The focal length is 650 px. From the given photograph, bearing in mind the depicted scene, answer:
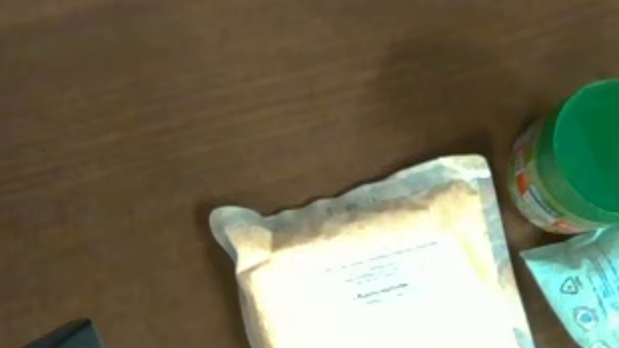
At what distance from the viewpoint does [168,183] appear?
1.205ft

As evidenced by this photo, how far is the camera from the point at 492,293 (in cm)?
33.5

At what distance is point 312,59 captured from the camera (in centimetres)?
37.9

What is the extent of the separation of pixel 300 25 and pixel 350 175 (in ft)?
0.308

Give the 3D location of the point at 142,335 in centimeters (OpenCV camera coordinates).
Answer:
(-8.1, 8.0, 35.3)

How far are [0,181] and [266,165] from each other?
0.442 feet

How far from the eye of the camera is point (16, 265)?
36.2 centimetres

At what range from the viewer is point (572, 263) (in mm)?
325

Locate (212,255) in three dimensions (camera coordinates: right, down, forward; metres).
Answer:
(-0.049, 0.042, 0.359)

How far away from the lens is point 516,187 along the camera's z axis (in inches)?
13.39

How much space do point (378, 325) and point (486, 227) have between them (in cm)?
7.7

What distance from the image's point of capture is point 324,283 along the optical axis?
33.1 centimetres

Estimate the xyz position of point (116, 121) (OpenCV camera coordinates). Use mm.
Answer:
(-102, -29, 375)

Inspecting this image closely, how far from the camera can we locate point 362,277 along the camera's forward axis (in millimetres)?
331

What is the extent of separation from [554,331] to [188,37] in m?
0.263

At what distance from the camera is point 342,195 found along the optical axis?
1.190 ft

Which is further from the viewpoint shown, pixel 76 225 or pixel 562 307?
pixel 76 225

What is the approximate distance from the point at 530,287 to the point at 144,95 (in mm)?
238

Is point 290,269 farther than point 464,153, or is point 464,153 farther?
point 464,153

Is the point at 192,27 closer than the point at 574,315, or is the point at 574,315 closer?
the point at 574,315

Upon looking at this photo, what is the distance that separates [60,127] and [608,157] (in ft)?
0.931
